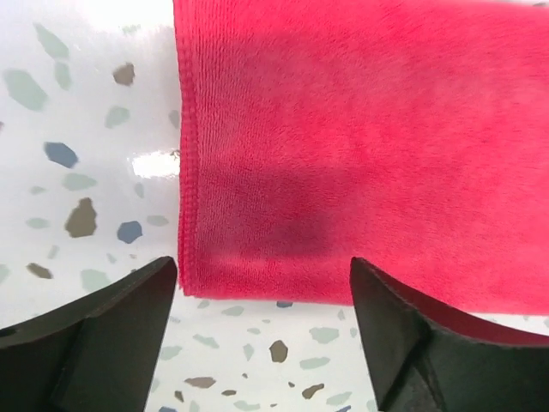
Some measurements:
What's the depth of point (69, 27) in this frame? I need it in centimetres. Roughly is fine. 14 centimetres
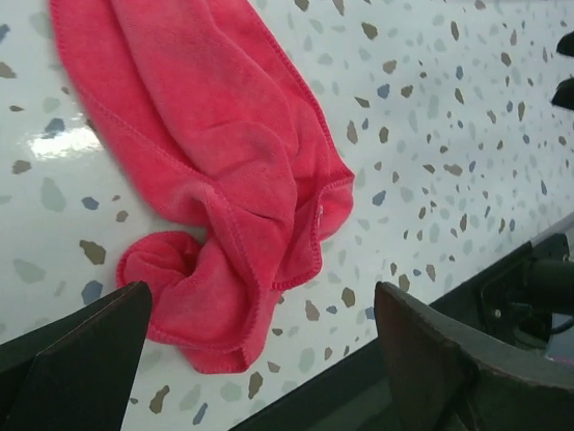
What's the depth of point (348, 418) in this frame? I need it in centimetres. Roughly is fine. 36 centimetres
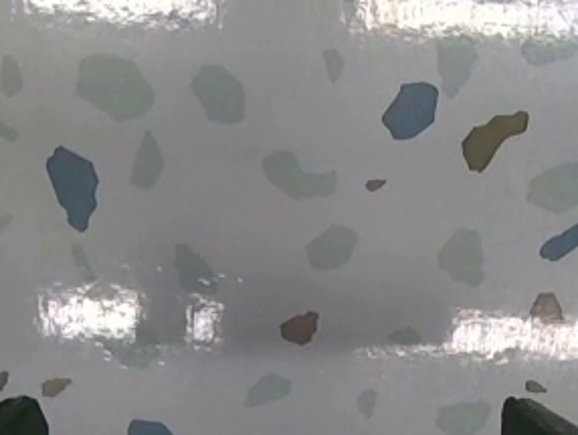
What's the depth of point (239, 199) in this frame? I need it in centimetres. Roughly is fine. 21 centimetres
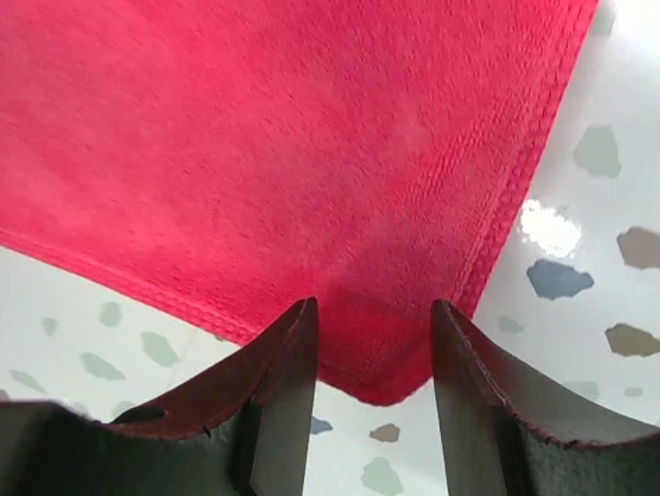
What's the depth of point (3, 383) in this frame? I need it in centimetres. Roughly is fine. 22 centimetres
